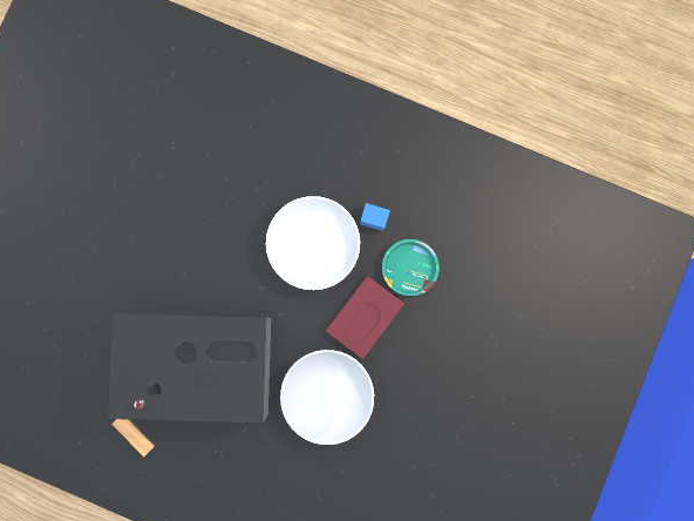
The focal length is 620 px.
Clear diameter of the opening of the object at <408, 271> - 2.9 in
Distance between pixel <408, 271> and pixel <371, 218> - 3.7 in
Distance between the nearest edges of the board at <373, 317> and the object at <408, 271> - 0.2 in
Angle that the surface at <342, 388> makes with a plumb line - 90°
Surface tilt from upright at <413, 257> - 90°
